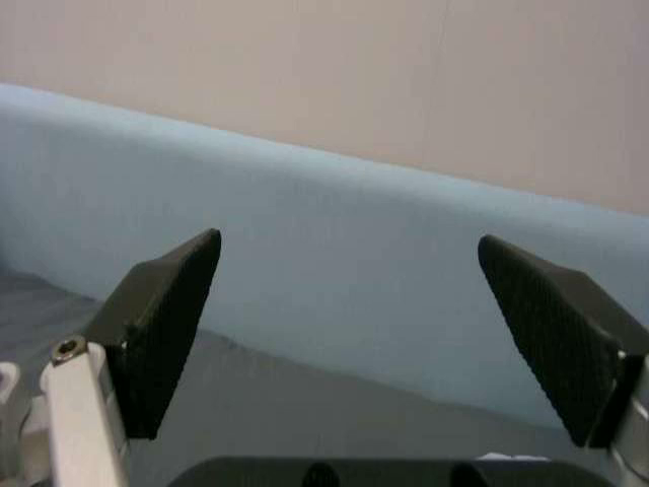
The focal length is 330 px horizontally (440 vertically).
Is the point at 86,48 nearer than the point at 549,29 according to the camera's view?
No

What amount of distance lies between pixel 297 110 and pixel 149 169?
368mm

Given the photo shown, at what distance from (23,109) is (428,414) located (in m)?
1.096

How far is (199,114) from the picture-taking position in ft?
2.738

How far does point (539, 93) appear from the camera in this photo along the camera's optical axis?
27.82 inches

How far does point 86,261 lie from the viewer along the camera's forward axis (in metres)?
0.828

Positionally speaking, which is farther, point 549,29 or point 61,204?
point 61,204

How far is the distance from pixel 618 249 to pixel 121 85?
46.56 inches

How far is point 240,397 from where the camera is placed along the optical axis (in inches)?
24.87

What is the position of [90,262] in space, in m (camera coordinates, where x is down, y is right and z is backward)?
(0.032, -0.587, -0.826)

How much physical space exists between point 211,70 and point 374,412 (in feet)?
2.303

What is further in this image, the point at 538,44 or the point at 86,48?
the point at 86,48

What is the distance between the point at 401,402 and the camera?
0.701m

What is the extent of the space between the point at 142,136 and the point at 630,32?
1.055 metres

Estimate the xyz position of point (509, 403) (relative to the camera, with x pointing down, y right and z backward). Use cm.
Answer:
(26.3, 41.7, -72.5)

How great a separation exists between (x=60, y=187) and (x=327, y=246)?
2.230 feet

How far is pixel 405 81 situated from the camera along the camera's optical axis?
0.744 m

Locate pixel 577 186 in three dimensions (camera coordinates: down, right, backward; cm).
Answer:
(-10.1, 58.0, -73.9)

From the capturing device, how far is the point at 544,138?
2.387 feet

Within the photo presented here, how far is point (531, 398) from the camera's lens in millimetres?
717

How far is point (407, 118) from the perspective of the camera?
2.503ft
